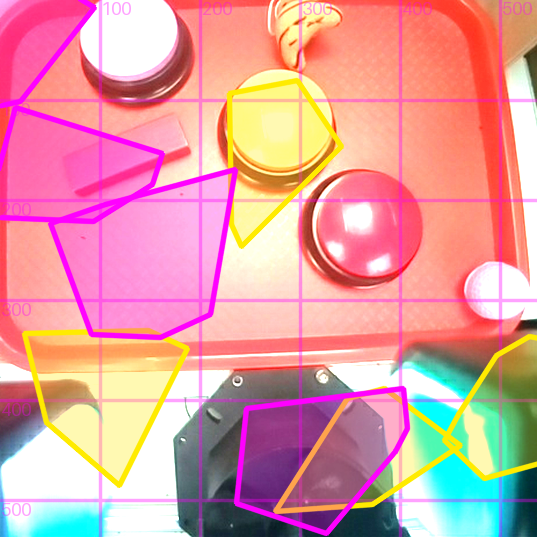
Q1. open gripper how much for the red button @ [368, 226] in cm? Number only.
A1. 7.8

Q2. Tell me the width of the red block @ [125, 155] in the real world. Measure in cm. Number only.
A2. 3.3

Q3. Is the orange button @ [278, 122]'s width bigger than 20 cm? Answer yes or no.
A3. no

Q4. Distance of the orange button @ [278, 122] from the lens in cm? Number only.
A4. 26.9

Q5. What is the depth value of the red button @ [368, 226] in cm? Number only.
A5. 26.1

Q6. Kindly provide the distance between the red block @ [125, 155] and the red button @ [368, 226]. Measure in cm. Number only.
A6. 18.6

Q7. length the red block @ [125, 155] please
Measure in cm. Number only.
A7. 9.4

